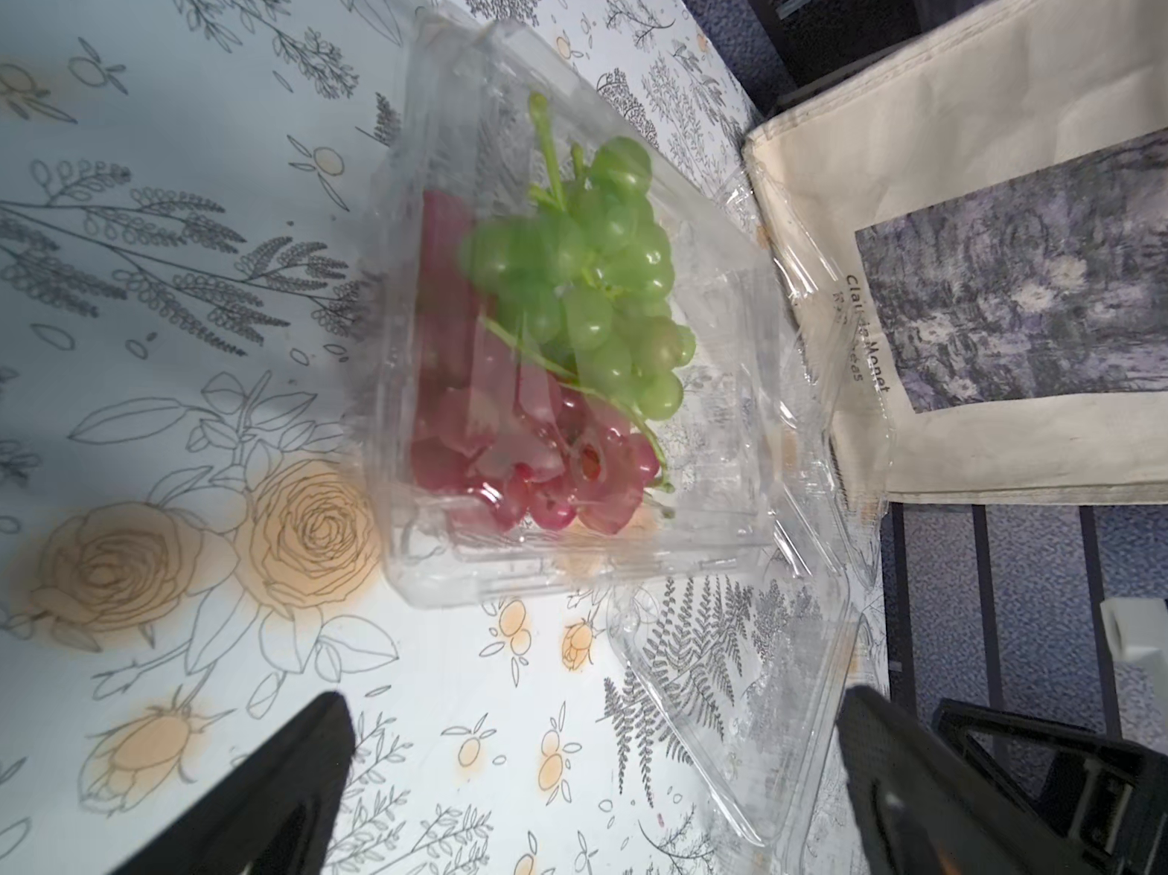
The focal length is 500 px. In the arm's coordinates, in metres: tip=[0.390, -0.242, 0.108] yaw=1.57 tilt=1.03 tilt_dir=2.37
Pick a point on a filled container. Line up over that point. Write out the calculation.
Filled container: at (441, 577)
Where the gripper would land: (370, 646)
Offset right in the picture: about 0.021 m
Offset up in the picture: about 0.017 m
Picture right, in the arm's axes = (cos(yaw), sin(yaw)) = (cos(1.57), sin(1.57)) = (0.001, 1.000)
Picture up, in the arm's axes = (-sin(yaw), cos(yaw)) = (-1.000, 0.001)
Move = offset right * picture right + offset up * picture up = 0.021 * (0.001, 1.000) + 0.017 * (-1.000, 0.001) = (-0.017, 0.021) m
New position = tip + move = (0.390, -0.242) + (-0.017, 0.021) = (0.373, -0.221) m
Length of the move = sqrt((-0.017)^2 + 0.021^2) = 0.027 m
Lined up to begin with (within 0.02 m)? 0.027 >= 0.02, so no
